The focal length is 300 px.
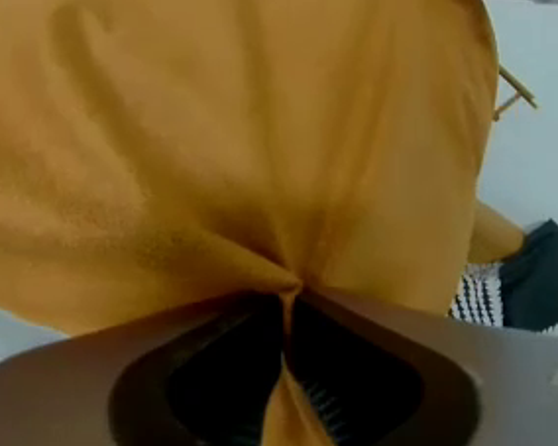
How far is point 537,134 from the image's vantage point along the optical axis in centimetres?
79.1

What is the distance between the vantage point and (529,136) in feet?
2.677

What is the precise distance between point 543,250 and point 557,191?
0.223m

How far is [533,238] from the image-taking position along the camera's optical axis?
70.5 centimetres

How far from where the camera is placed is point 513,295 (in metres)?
0.727

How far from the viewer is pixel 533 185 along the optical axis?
798 mm

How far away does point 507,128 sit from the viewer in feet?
2.904

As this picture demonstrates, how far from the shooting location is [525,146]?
82.8 centimetres

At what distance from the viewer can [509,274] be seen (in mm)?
732

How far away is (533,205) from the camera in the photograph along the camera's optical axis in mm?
792

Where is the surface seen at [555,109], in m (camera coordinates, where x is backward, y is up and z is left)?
(-0.735, 0.338, -0.956)

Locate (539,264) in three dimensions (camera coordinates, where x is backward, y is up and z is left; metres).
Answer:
(-0.691, -0.155, -0.727)

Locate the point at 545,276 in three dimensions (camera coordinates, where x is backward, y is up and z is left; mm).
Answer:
(-678, -189, -736)
